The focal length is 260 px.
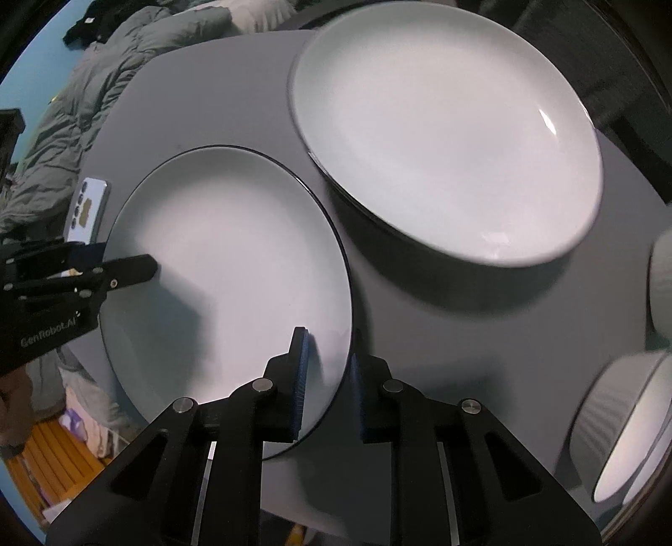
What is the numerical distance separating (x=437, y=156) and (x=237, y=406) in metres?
0.14

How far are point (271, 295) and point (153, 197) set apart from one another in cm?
9.6

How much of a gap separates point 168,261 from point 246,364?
0.268 feet

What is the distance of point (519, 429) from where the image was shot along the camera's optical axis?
0.11 metres

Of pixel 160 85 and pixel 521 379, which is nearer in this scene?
pixel 521 379

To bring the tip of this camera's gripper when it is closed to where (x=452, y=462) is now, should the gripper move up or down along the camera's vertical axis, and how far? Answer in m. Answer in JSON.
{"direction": "down", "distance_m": 0.020}

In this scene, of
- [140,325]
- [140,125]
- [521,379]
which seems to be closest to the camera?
[521,379]

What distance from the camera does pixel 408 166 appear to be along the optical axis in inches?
4.65

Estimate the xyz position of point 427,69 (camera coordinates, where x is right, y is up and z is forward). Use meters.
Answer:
(0.062, 0.122, 0.110)

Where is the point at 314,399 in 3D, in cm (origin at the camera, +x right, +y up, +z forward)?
(-0.5, -6.1, 11.4)

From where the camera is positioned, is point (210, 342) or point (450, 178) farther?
point (210, 342)

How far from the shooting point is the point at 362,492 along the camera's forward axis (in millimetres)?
122

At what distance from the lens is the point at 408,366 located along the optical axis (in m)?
0.12

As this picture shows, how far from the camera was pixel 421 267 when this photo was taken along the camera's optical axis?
0.13 meters

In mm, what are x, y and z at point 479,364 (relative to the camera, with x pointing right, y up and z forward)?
(86, -51, 117)

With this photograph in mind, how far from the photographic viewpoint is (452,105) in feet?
0.37

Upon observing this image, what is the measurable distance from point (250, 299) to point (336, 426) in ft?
0.29

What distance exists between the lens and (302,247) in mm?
124

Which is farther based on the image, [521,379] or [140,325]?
[140,325]

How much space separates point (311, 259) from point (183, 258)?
0.275 feet

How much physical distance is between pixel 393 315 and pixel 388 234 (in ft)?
0.14

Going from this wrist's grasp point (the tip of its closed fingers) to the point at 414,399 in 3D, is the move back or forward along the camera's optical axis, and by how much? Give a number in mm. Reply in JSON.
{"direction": "back", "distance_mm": 62}

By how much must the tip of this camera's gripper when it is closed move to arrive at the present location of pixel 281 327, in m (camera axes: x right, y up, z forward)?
(-0.024, 0.008, 0.002)

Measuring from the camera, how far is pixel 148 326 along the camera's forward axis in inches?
5.60

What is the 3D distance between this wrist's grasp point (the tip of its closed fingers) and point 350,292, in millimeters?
35

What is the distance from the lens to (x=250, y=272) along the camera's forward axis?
13.6 cm

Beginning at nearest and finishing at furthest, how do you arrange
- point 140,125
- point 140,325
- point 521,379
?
point 521,379, point 140,325, point 140,125
